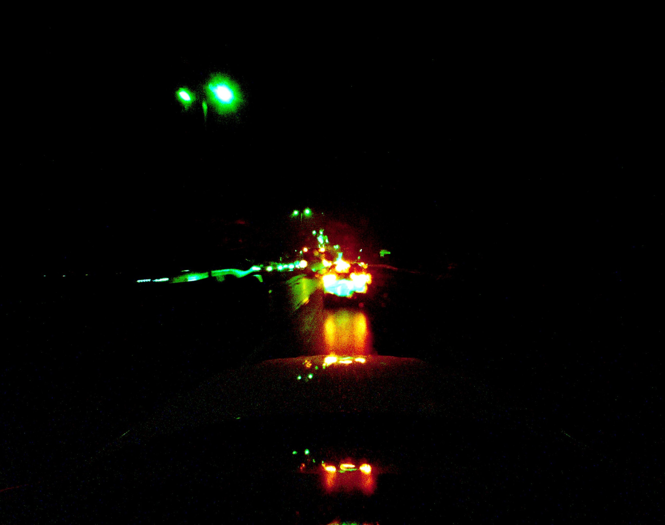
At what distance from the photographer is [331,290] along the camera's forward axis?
29.9ft

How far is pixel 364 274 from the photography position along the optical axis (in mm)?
9834

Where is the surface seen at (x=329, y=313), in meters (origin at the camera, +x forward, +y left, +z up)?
(7.36, 0.23, -1.53)

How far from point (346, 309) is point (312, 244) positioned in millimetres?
35656

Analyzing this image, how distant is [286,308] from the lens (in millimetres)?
8142

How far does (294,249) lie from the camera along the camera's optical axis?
4264 cm

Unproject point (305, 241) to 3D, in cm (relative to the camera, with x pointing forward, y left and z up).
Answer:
(4292, 537, 329)

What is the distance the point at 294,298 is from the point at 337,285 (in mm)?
2474

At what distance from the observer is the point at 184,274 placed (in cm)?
2047

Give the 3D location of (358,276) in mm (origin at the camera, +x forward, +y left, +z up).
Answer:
(9208, -783, -585)

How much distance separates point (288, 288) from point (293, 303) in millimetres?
5741

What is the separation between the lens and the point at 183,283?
1012cm

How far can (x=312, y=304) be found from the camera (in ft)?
29.4

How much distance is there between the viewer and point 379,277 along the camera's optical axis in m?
39.8

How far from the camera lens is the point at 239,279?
51.6 feet
